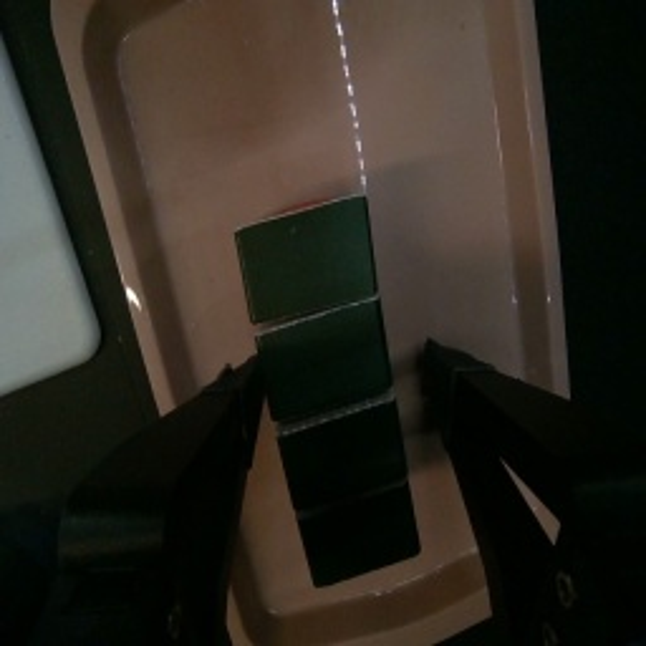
[request] What is the longest measurement of the sushi roll at [324, 379], in m? Return JSON.
[reply] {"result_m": 0.036}
[request] Along the viewing direction, how far away is the sushi roll at [324, 379], in m? Return JSON.
[reply] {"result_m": 0.120}
[request] Tell me the distance between the camera and the pink tray at [223, 127]. [m] Return JSON.
[reply] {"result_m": 0.139}
